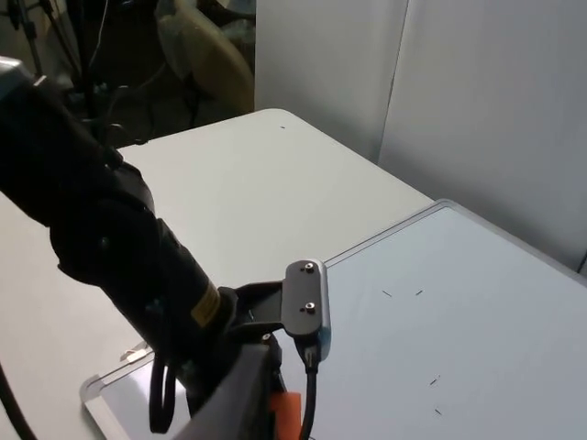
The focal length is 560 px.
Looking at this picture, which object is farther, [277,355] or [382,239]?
[382,239]

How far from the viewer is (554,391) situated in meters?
0.597

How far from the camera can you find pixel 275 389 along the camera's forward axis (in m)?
0.442

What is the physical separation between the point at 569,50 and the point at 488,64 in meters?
0.118

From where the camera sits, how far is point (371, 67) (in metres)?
0.968

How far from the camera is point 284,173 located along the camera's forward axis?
36.23 inches

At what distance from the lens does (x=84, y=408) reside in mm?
549

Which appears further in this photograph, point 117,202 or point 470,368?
point 470,368

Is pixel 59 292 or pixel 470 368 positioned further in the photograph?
pixel 59 292

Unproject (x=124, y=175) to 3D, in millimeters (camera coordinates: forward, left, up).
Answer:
(314, 94, 34)

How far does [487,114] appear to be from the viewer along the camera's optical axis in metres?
0.817

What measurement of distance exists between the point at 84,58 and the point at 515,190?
2132 millimetres

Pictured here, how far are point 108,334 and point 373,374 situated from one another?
29.5 cm

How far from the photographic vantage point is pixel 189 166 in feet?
3.008

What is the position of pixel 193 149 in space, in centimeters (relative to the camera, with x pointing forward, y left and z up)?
(96.1, 17.1, 14.9)

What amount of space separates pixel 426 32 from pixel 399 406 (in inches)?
22.38

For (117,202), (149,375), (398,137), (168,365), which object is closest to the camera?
(117,202)

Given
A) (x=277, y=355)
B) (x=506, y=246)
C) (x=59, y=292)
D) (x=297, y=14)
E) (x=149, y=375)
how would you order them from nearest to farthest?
1. (x=277, y=355)
2. (x=149, y=375)
3. (x=59, y=292)
4. (x=506, y=246)
5. (x=297, y=14)

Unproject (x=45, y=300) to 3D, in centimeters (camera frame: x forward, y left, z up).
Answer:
(65.8, 28.9, -7.5)

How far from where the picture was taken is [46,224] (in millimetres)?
295

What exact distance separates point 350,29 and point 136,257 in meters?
0.786

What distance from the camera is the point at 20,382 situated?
0.568 metres

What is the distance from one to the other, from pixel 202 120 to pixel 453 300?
1979 mm
